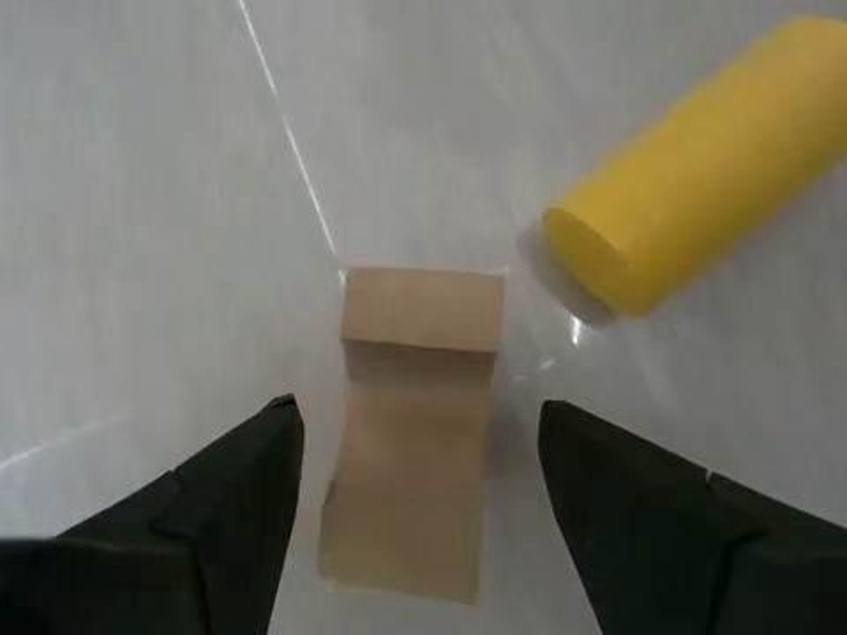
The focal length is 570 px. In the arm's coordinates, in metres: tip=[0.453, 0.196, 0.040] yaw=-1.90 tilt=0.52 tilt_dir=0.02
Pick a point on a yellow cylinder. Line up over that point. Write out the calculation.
Yellow cylinder: pixel (720, 159)
Where the gripper would land: (426, 421)
Gap right in the image: about 0.055 m
Gap up in the image: about 0.047 m
Image right, in the arm's axes = (cos(yaw), sin(yaw)) = (cos(-1.90), sin(-1.90)) = (-0.323, -0.946)
Image up, in the arm's axes = (-sin(yaw), cos(yaw)) = (0.946, -0.323)
Move = gap right * image right + gap up * image up = 0.055 * (-0.323, -0.946) + 0.047 * (0.946, -0.323) = (0.027, -0.067) m
New position = tip + move = (0.453, 0.196) + (0.027, -0.067) = (0.480, 0.129) m
Length of the move = sqrt(0.027^2 + (-0.067)^2) = 0.072 m
Lined up before the move (within 0.02 m)? 0.072 >= 0.02, so no
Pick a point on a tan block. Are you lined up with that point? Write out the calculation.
Tan block: pixel (417, 397)
Where the gripper would land: (426, 421)
Gap right in the image: about -0.002 m
Gap up in the image: about 0.005 m
Image right, in the arm's axes = (cos(yaw), sin(yaw)) = (cos(-1.90), sin(-1.90)) = (-0.323, -0.946)
Image up, in the arm's axes = (-sin(yaw), cos(yaw)) = (0.946, -0.323)
Move = gap right * image right + gap up * image up = -0.002 * (-0.323, -0.946) + 0.005 * (0.946, -0.323) = (0.005, 0.000) m
New position = tip + move = (0.453, 0.196) + (0.005, 0.000) = (0.458, 0.196) m
Length of the move = sqrt(0.005^2 + 0.000^2) = 0.005 m
Lined up (within 0.02 m)? 0.005 < 0.02, so yes
